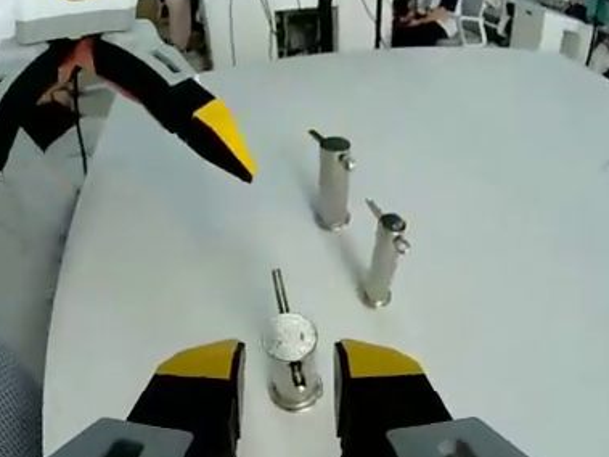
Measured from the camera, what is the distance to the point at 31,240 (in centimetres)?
21.9

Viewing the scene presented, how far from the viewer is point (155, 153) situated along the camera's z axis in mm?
325

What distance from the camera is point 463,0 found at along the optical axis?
1859 mm

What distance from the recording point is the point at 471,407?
0.146 meters

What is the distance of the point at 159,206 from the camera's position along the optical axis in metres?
0.264

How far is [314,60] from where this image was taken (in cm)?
52.9

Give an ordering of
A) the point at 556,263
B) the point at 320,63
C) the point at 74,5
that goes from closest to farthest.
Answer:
the point at 74,5
the point at 556,263
the point at 320,63

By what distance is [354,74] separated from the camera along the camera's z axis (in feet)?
1.539

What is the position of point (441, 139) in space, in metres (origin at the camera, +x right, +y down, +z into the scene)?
(0.146, -0.090, 0.333)

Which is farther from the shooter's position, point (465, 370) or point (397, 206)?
point (397, 206)

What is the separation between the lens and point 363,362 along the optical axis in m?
0.097

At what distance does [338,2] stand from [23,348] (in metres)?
2.164

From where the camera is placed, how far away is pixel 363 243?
23.3 centimetres

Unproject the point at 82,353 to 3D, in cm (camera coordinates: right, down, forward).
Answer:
(-13.2, 8.1, 16.7)

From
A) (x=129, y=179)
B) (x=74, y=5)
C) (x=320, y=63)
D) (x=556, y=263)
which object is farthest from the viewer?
(x=320, y=63)

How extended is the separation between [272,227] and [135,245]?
0.104 metres

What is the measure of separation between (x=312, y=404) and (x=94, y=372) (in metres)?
0.125

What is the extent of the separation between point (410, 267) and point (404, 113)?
0.755 ft

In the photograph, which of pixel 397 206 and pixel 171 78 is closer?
pixel 171 78

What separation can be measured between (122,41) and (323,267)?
0.191 metres

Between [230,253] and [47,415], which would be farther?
[230,253]

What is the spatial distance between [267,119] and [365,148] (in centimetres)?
12.1

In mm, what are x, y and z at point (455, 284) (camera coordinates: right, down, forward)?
(98, 37, 204)
